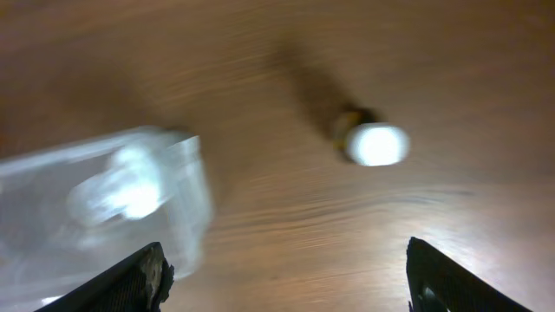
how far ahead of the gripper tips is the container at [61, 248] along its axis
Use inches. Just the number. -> 7.9
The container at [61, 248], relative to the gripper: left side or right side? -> left
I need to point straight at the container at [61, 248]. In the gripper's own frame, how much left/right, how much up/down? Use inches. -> left: 10.9, then down: 7.3
